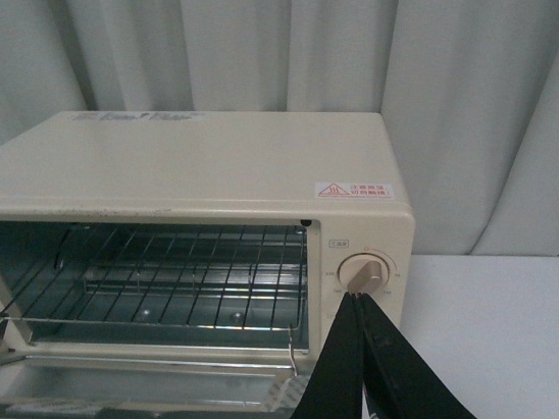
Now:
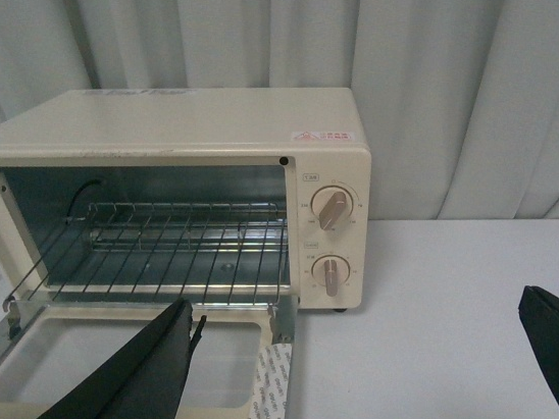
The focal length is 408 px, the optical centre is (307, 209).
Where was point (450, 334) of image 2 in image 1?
[493, 411]
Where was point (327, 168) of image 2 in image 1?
[360, 234]
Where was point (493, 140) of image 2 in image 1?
[544, 174]
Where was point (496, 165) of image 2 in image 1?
[544, 201]
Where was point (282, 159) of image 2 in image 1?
[304, 221]
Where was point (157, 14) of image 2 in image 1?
[159, 26]
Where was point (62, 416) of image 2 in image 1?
on the gripper
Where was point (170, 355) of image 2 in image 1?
on the gripper
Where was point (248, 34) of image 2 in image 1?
[264, 50]
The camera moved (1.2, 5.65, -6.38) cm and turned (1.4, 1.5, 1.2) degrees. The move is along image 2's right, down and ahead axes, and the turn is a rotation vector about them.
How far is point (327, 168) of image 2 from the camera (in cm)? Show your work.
In image 1: (360, 234)
Lens distortion: small
Without the rotation = (360, 234) rotated by (-1.4, -1.5, -1.2) degrees = (350, 243)
Parallax in y = 243 − 168 = 75 px
Pixels from centre = 243 − 209 = 34 px
Depth = (focal length × move down − pixels from centre × move ahead) ÷ parallax = (408 × 5.65 − 34 × (-6.38)) ÷ 75 = (2305.2 − (-216.92)) ÷ 75 = 2522.12 ÷ 75 = 33.6 cm
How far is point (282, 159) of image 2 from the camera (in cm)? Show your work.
In image 1: (304, 221)
Lens distortion: small
Without the rotation = (304, 221) rotated by (-1.4, -1.5, -1.2) degrees = (294, 231)
Parallax in y = 231 − 159 = 72 px
Pixels from centre = 231 − 209 = 22 px
Depth = (focal length × move down − pixels from centre × move ahead) ÷ parallax = (408 × 5.65 − 22 × (-6.38)) ÷ 72 = (2305.2 − (-140.36)) ÷ 72 = 2445.56 ÷ 72 = 34.0 cm
